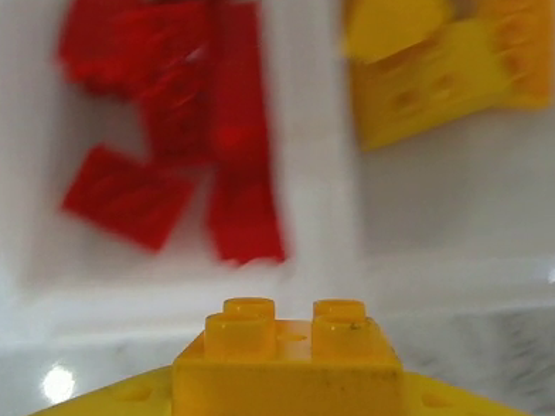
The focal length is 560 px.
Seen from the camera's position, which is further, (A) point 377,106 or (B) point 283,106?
(A) point 377,106

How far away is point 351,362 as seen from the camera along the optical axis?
79mm

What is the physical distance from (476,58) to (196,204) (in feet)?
0.41

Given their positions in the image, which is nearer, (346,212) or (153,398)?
(153,398)

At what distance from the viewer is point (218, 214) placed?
213mm

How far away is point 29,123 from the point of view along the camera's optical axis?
0.704 feet

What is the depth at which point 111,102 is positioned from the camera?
0.846ft

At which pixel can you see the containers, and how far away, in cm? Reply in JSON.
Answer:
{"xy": [497, 268], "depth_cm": 18.1}

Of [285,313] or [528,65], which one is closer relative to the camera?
[285,313]

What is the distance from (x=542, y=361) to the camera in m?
0.21

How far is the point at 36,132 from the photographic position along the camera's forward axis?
8.63 inches

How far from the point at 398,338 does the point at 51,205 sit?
0.15 m

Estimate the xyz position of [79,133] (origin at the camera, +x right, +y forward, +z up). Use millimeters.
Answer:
(-89, 250, 34)

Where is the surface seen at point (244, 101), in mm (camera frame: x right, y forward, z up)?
(-12, 206, 40)

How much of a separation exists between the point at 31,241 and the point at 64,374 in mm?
67

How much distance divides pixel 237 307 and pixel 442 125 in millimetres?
167

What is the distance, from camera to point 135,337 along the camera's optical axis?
210mm

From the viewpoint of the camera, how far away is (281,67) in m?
0.17
